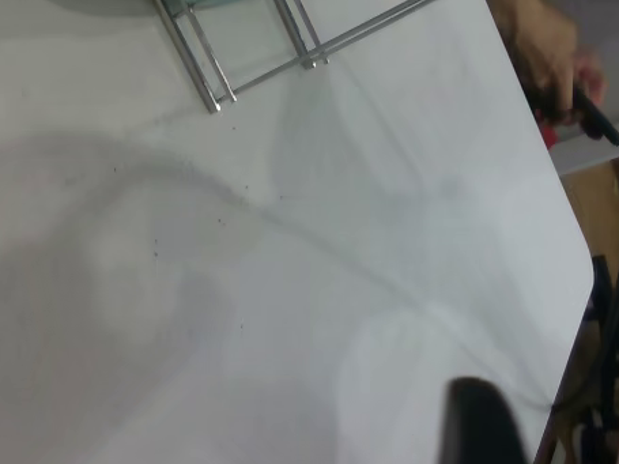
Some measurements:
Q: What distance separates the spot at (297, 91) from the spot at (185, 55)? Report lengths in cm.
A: 7.3 centimetres
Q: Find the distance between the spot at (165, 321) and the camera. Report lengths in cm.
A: 27.4 centimetres
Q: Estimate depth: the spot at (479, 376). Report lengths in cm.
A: 45.7 centimetres
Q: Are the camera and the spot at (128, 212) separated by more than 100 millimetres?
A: yes
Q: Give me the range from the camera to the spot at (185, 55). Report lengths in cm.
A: 31.7 centimetres
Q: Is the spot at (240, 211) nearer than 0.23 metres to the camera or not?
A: no
